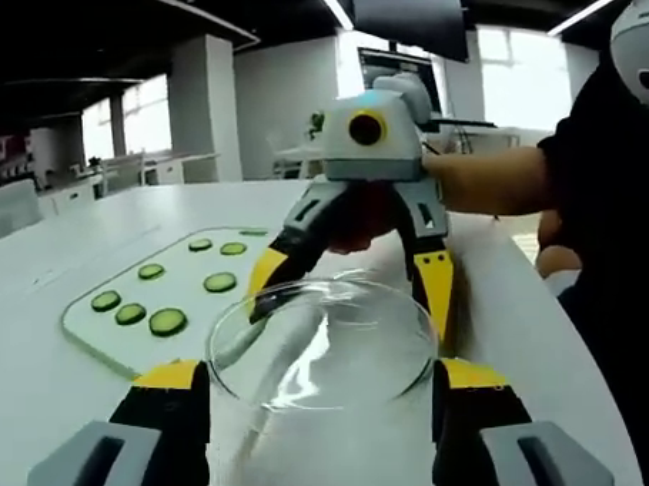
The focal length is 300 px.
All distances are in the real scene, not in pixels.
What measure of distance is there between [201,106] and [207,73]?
0.502m

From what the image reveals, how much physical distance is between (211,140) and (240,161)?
699 mm

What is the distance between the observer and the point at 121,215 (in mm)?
609

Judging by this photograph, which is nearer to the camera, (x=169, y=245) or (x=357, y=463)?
(x=357, y=463)

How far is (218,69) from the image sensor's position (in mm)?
3824

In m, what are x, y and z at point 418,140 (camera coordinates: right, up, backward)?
(0.071, 0.076, -0.209)

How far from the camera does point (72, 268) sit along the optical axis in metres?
0.322

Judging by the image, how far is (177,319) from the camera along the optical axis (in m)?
0.212

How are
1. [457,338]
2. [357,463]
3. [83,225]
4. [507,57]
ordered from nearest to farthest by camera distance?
1. [357,463]
2. [457,338]
3. [83,225]
4. [507,57]

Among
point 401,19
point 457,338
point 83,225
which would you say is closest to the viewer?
point 457,338

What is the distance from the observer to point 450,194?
1.023 ft

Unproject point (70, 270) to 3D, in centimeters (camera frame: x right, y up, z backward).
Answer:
(-36.1, -4.9, -31.7)

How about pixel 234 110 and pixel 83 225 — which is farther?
pixel 234 110

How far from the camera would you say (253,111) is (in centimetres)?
477.1

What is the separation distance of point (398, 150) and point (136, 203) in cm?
82.0

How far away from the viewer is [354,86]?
13.860 ft

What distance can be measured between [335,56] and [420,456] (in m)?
5.048

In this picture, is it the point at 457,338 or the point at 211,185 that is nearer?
the point at 457,338

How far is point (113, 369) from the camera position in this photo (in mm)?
161

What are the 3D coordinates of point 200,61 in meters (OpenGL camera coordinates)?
(-1.839, 2.632, -3.588)

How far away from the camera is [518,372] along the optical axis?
14.8 cm

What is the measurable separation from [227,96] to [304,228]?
474.3cm

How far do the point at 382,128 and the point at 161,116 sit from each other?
560.7cm
